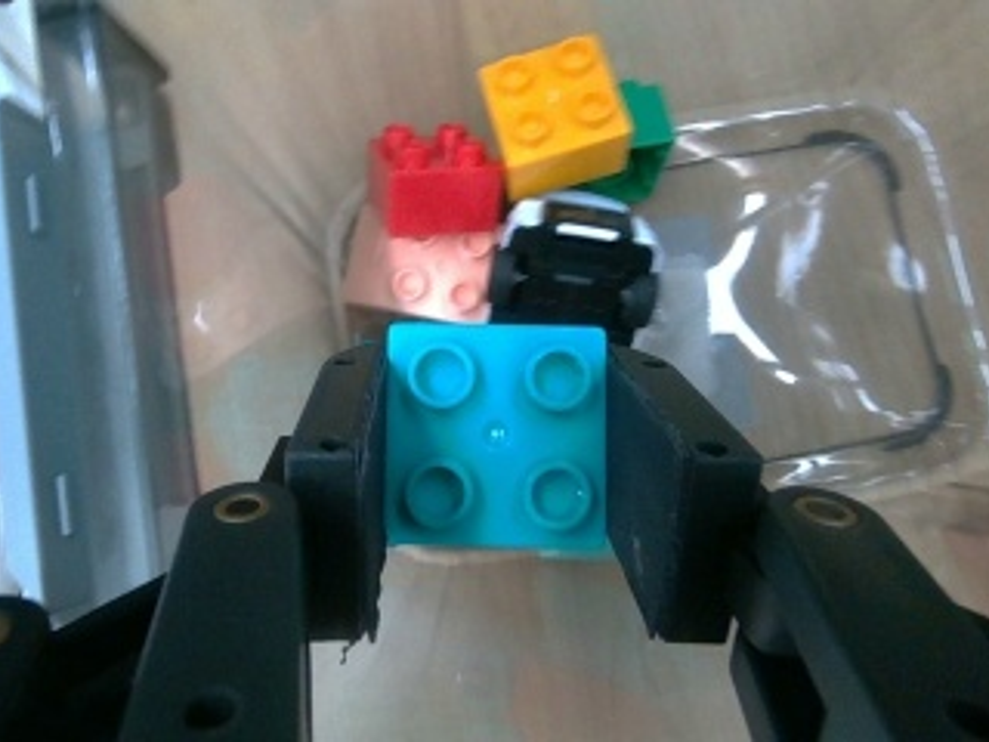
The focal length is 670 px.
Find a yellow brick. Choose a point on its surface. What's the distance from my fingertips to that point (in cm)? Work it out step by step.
Where the fingertips would meet: pixel (478, 408), depth ~ 11.2 cm
Yellow brick: pixel (560, 119), depth ~ 16.9 cm
Forward = object depth - fingertip depth = 16.9 - 11.2 = 5.7 cm
Right of the fingertips ~ 2.5 cm
Down from the fingertips ~ -7.0 cm
Total distance = sqrt(forward**2 + right**2 + down**2) = sqrt(5.7**2 + 2.5**2 + (-7.0)**2) = 9.4 cm
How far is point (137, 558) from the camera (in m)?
0.11
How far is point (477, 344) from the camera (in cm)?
10.6
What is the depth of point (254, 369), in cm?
22.2
